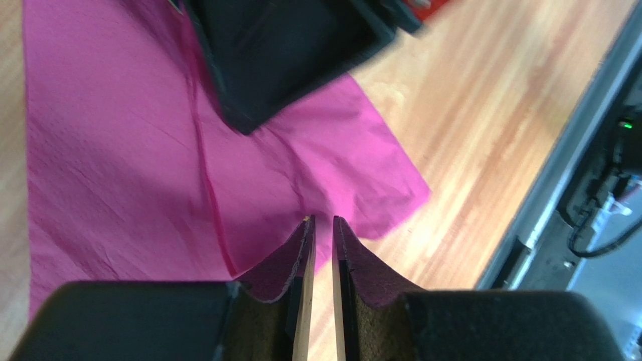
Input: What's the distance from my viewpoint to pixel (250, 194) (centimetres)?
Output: 14.6 centimetres.
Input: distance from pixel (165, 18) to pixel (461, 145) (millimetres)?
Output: Approximately 181 millimetres.
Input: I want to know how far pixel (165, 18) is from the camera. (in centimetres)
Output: It's 11.3 centimetres away.
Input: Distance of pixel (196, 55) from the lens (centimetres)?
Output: It's about 12.1 centimetres away.
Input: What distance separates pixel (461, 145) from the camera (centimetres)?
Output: Depth: 21.5 centimetres.
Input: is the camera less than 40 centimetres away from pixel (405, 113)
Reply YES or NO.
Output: YES
